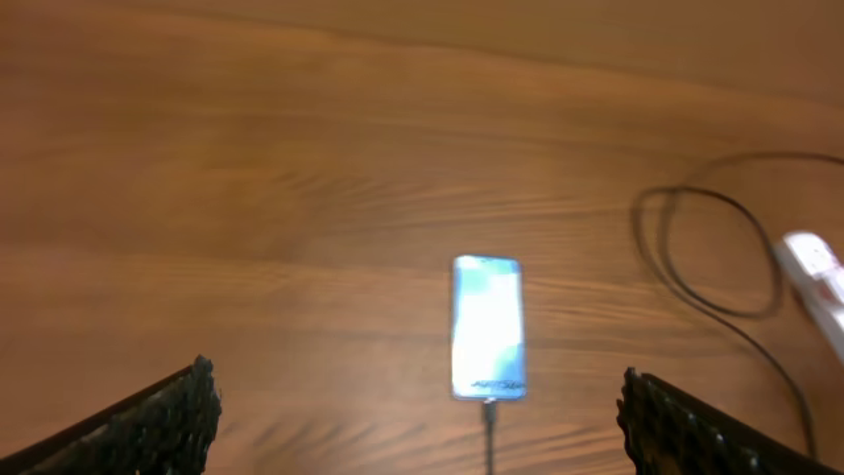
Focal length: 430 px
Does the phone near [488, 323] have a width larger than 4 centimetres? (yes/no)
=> yes
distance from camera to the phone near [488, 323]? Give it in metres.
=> Its depth is about 0.475 metres.
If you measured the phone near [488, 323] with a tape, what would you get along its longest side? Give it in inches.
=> Maybe 6.2 inches.
